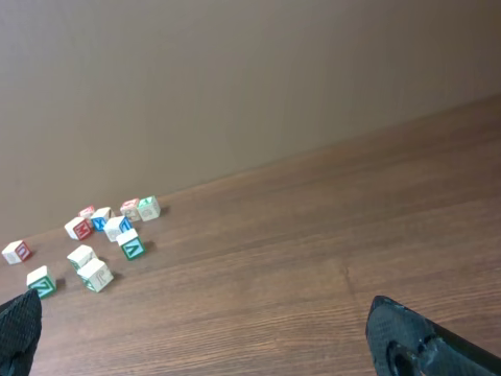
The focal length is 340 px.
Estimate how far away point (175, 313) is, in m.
0.376
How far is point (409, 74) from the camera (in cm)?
55.6
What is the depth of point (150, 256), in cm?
49.7
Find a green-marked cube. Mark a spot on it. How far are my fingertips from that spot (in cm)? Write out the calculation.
Where the fingertips would meet: pixel (203, 311), depth: about 9.5 cm
Green-marked cube: pixel (129, 241), depth: about 50.0 cm
Ahead = object depth - fingertip depth = 50.0 - 9.5 = 40.5 cm
Right of the fingertips: about -11.0 cm
Down from the fingertips: about 4.6 cm
Distance = sqrt(ahead^2 + right^2 + down^2) = sqrt(40.5^2 + (-11.0)^2 + 4.6^2) = 42.2 cm
